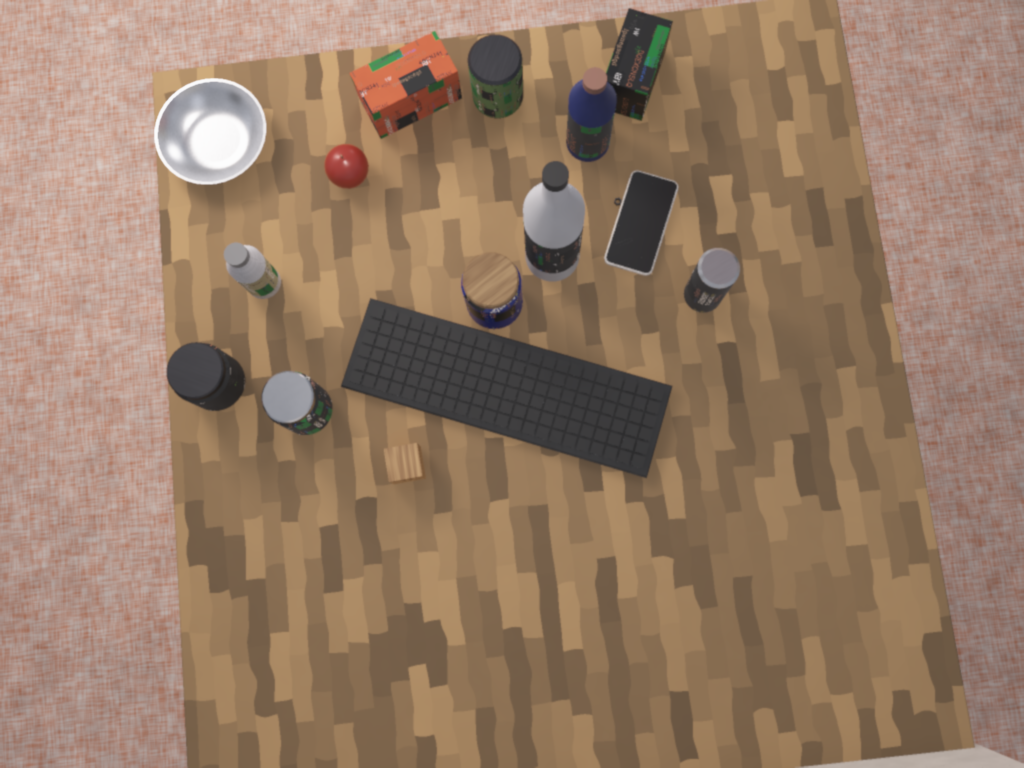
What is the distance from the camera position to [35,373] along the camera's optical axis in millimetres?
2057

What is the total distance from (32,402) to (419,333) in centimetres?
109.8

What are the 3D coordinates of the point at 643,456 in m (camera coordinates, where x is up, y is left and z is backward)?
(-0.097, -0.176, -1.331)

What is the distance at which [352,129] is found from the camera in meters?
1.443

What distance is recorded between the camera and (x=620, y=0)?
85.26 inches

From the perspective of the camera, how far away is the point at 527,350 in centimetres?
136.1

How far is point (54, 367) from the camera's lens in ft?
6.753

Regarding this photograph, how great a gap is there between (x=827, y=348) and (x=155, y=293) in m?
1.383

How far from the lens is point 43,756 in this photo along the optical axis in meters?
1.924

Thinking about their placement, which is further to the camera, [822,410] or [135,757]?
[135,757]

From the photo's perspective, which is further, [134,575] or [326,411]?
[134,575]

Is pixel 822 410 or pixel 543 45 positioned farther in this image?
pixel 543 45

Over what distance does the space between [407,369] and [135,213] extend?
1.054 metres

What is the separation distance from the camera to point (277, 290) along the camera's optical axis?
1401mm

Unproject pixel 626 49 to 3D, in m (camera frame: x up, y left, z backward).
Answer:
(0.457, -0.156, -1.360)

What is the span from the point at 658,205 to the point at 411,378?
423mm

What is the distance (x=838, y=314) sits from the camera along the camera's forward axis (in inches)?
54.12
